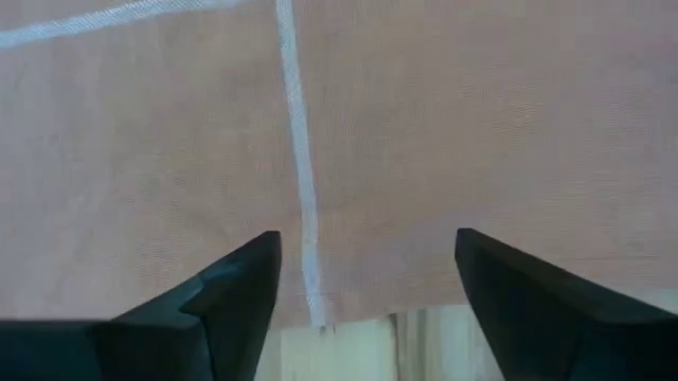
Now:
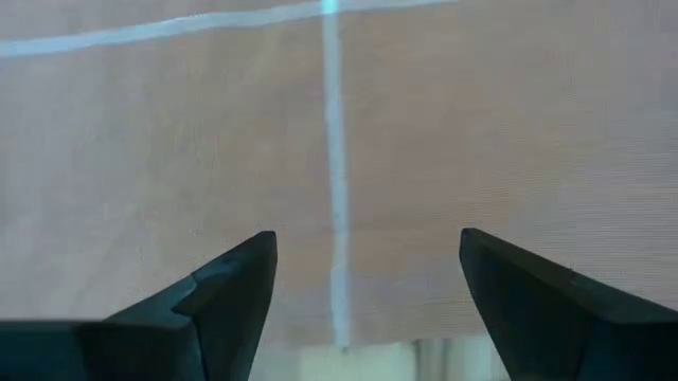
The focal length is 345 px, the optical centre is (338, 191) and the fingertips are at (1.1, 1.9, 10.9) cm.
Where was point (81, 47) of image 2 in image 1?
[27, 40]
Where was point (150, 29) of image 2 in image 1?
[99, 18]
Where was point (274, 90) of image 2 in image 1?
[231, 78]
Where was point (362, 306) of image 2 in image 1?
[336, 285]
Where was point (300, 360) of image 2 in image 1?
[279, 343]
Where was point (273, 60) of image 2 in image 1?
[228, 47]
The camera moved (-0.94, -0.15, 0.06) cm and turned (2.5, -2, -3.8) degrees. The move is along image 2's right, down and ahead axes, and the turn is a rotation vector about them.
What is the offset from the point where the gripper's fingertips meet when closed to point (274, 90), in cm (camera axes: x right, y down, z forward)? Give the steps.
In image 1: (231, 78)
Lens distortion: small
With the camera's turn undone = (231, 78) rotated by (-2.5, 2, 3.8) degrees = (252, 89)
Disparity in x = 252 − 274 = -22 px
Pixels from centre = 252 − 338 = -86 px
Depth = (focal length × move right − pixels from centre × move ahead) ÷ disparity = (345 × (-0.94) − (-86) × 0.06) ÷ (-22) = (-324.3 − (-5.16)) ÷ (-22) = -319.14 ÷ (-22) = 14.5 cm
Right of the camera = (x − centre x) × depth ÷ focal length = (274 − 338) × 14.5 ÷ 345 = -2.7 cm
Down from the camera = (y − centre y) × depth ÷ focal length = (90 − 191) × 14.5 ÷ 345 = -4.2 cm
From the fingertips = (right, down, depth) − fingertips = (-2.7, -4.2, 14.5) − (1.1, 1.9, 10.9) = (-3.8, -6.1, 3.6) cm
If I closed now, would that point be between the fingertips? no
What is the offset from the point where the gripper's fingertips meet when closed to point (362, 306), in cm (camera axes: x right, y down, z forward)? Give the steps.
In image 1: (336, 285)
Lens distortion: small
With the camera's turn undone = (336, 285) rotated by (-2.5, 2, 3.8) degrees = (341, 301)
Disparity in x = 341 − 362 = -21 px
Pixels from centre = 341 − 338 = 3 px
Depth = (focal length × move right − pixels from centre × move ahead) ÷ disparity = (345 × (-0.94) − 3 × 0.06) ÷ (-21) = (-324.3 − 0.18) ÷ (-21) = -324.48 ÷ (-21) = 15.5 cm
Right of the camera = (x − centre x) × depth ÷ focal length = (362 − 338) × 15.5 ÷ 345 = 1.1 cm
Down from the camera = (y − centre y) × depth ÷ focal length = (306 − 191) × 15.5 ÷ 345 = 5.2 cm
From the fingertips = (right, down, depth) − fingertips = (1.1, 5.2, 15.5) − (1.1, 1.9, 10.9) = (0.0, 3.3, 4.6) cm
If I closed now, would that point be between the fingertips? no
